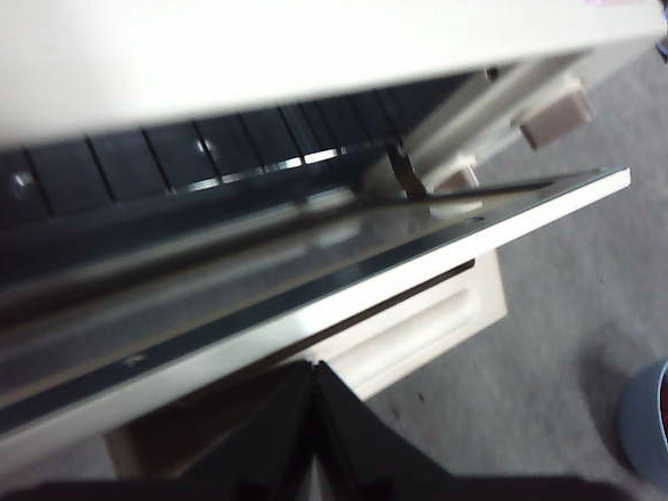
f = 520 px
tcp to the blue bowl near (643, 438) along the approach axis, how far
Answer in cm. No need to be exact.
approx. 22 centimetres
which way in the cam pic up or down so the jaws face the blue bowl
down
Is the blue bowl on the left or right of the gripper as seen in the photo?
right
